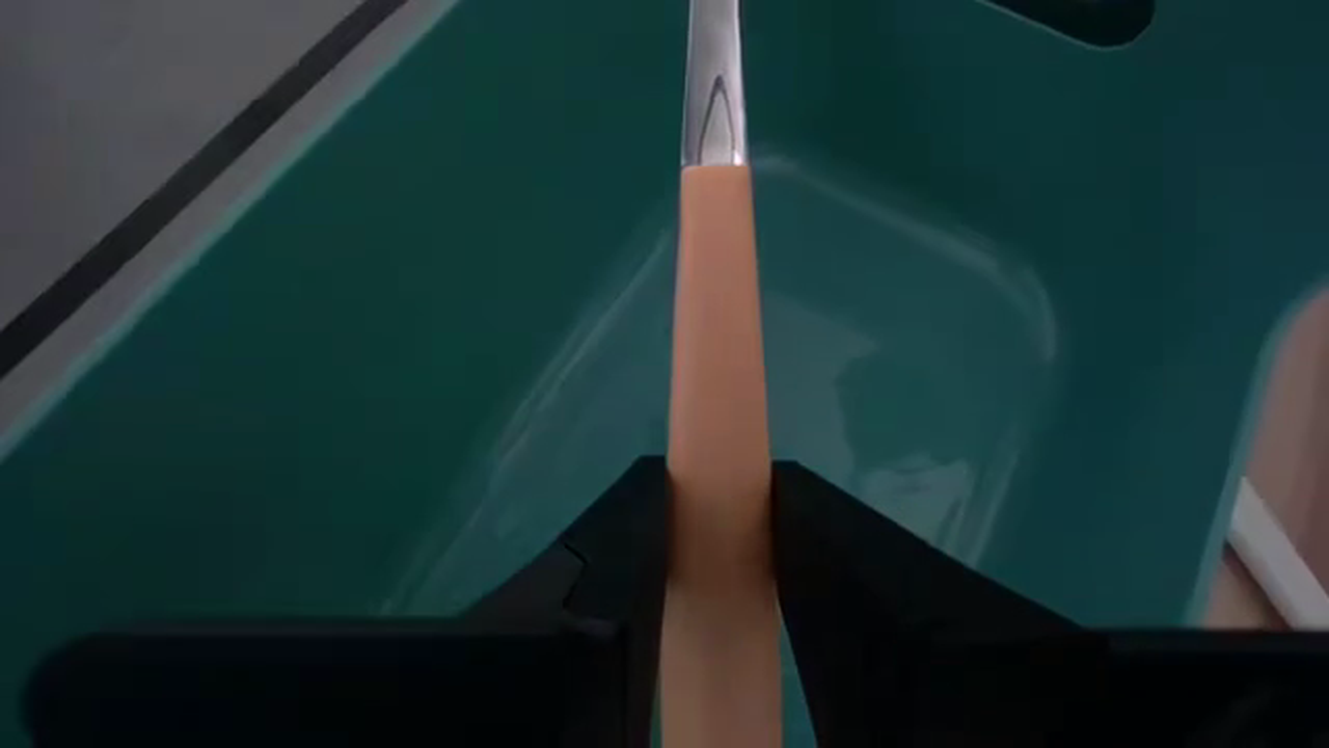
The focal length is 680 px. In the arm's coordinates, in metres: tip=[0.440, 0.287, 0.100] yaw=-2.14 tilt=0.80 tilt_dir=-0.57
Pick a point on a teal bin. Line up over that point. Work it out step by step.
Teal bin: at (312, 416)
Spot straight below the gripper: (731, 498)
Gap right in the picture ≈ -0.084 m
Gap up in the picture ≈ 0.024 m
Picture right, in the arm's axes = (cos(yaw), sin(yaw)) = (cos(-2.14), sin(-2.14)) = (-0.539, -0.842)
Picture up, in the arm's axes = (-sin(yaw), cos(yaw)) = (0.842, -0.539)
Move = gap right * picture right + gap up * picture up = -0.084 * (-0.539, -0.842) + 0.024 * (0.842, -0.539) = (0.065, 0.058) m
New position = tip + move = (0.440, 0.287) + (0.065, 0.058) = (0.505, 0.345) m
Distance to move = sqrt(0.065^2 + 0.058^2) = 0.087 m
Lined up to begin with (within 0.02 m)? 0.087 >= 0.02, so no
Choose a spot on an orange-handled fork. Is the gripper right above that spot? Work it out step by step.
Orange-handled fork: at (715, 312)
Spot straight below the gripper: (731, 498)
Gap right in the picture ≈ -0.003 m
Gap up in the picture ≈ 0.024 m
Picture right, in the arm's axes = (cos(yaw), sin(yaw)) = (cos(-2.14), sin(-2.14)) = (-0.539, -0.842)
Picture up, in the arm's axes = (-sin(yaw), cos(yaw)) = (0.842, -0.539)
Move = gap right * picture right + gap up * picture up = -0.003 * (-0.539, -0.842) + 0.024 * (0.842, -0.539) = (0.022, -0.010) m
New position = tip + move = (0.440, 0.287) + (0.022, -0.010) = (0.462, 0.277) m
Distance to move = sqrt(0.022^2 + (-0.010)^2) = 0.024 m
Lined up (within 0.02 m)? 0.024 >= 0.02, so no
